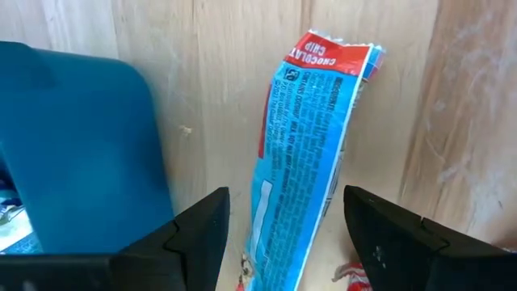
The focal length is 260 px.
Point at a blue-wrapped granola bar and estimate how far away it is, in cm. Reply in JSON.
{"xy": [303, 162], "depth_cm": 10.0}
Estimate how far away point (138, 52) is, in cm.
13.7
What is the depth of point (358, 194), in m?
0.093
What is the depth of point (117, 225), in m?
0.112
